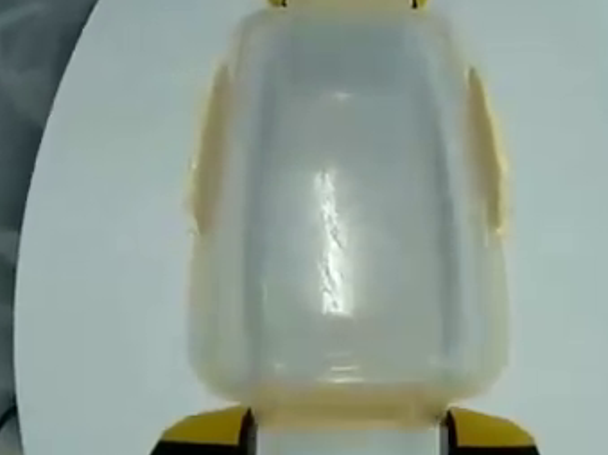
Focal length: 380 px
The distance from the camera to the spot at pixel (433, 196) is 19.4 centimeters.
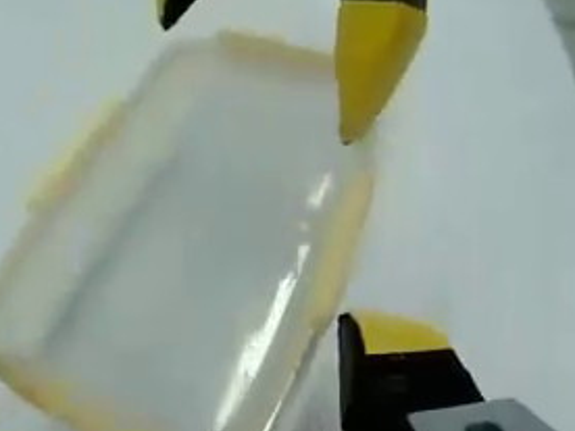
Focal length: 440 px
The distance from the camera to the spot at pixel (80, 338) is 19.2 centimeters.
